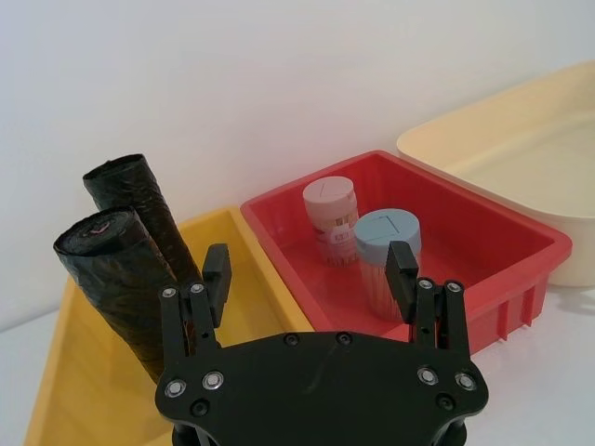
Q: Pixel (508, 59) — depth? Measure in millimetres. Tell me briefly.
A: Around 533 millimeters.
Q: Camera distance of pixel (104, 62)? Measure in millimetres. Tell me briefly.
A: 342 millimeters, roughly.
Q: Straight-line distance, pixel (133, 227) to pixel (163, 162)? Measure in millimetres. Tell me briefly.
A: Somewhere around 197 millimeters.
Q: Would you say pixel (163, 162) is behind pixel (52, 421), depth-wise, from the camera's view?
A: yes
